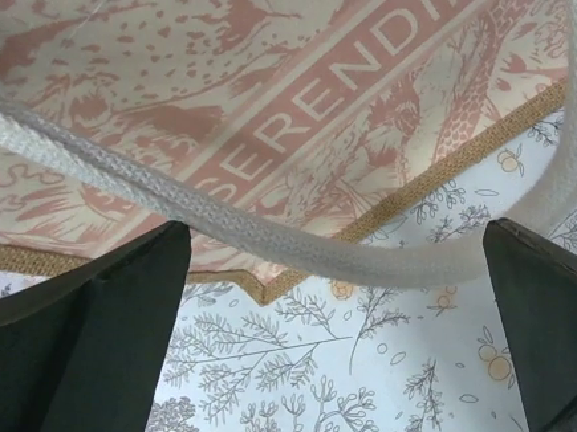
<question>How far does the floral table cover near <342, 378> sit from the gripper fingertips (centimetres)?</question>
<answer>20.7</answer>
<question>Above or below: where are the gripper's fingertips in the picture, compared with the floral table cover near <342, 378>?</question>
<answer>above</answer>
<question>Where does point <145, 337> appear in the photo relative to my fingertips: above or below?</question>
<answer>below</answer>
